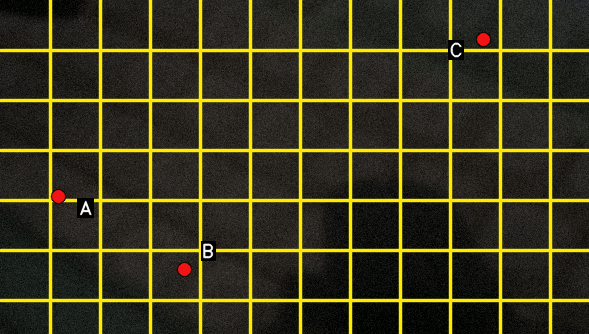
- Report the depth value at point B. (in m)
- That's 0.135 m.
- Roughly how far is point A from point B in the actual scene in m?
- The distance is about 0.037 m.
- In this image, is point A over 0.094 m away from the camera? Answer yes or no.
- yes
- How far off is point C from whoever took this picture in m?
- Depth: 0.153 m.
